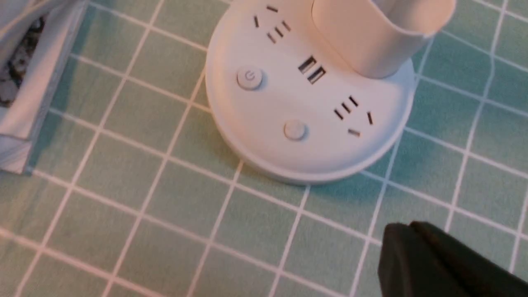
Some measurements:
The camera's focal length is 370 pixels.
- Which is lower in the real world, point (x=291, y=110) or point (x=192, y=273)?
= point (x=192, y=273)
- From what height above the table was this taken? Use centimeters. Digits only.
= 24.7
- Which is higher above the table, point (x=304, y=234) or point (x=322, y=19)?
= point (x=322, y=19)
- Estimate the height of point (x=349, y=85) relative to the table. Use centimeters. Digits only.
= 3.1
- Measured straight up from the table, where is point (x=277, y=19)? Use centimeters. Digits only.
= 3.1
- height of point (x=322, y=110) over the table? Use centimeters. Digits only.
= 3.1
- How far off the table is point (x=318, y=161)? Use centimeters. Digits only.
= 3.0
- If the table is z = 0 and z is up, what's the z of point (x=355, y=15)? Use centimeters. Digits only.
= 7.2
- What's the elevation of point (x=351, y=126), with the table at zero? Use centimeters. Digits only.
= 3.1
